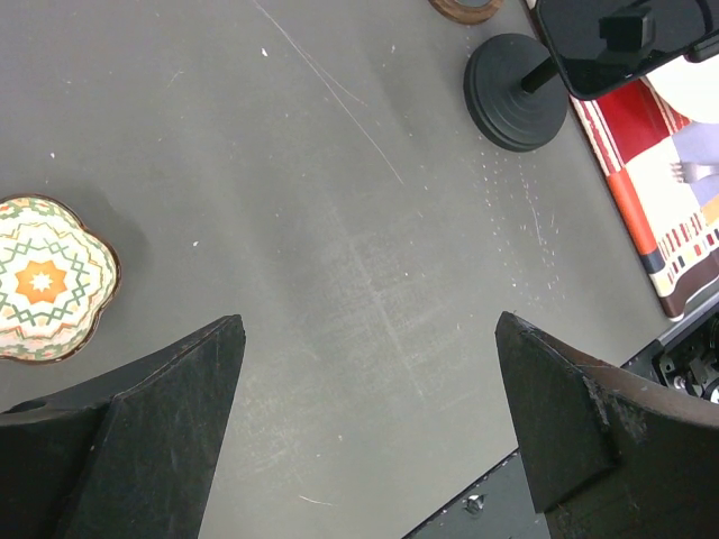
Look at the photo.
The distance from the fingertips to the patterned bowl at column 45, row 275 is 243mm.
